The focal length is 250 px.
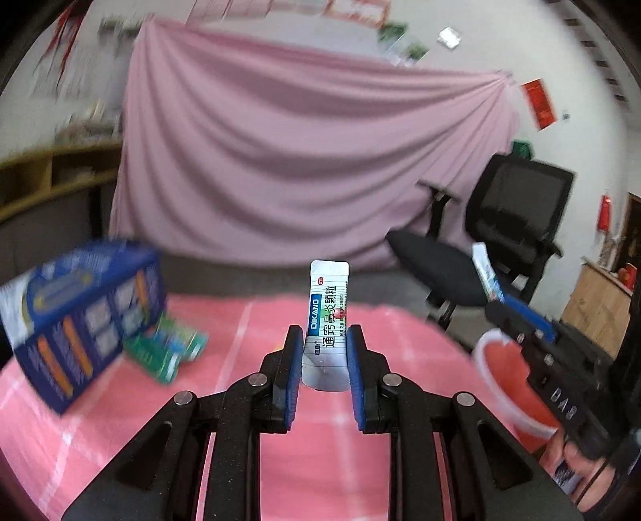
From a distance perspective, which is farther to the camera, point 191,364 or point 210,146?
point 210,146

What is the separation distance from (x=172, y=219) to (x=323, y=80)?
835 millimetres

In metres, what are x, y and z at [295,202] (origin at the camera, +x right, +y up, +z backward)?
(-0.103, 0.276, -0.955)

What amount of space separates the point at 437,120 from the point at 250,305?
1.091 m

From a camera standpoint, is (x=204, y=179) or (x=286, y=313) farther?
(x=204, y=179)

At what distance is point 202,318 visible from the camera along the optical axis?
271mm

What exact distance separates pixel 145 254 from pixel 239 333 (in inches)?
5.47

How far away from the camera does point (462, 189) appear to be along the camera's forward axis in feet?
3.206

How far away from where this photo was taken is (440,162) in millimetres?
952

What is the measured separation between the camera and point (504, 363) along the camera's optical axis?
38.8 cm

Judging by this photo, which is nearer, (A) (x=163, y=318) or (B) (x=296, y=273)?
(A) (x=163, y=318)

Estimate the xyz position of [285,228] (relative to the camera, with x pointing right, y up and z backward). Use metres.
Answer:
(-0.149, 0.175, -0.985)

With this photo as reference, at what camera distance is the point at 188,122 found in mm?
736

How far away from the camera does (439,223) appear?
0.954 metres

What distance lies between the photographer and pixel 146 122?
67.8 centimetres

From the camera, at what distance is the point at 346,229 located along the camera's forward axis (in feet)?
3.359

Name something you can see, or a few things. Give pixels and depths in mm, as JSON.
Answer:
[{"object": "white medicine sachet", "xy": [329, 297], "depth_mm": 137}, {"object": "pink checked table", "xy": [321, 461], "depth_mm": 143}]

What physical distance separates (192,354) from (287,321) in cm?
13.2
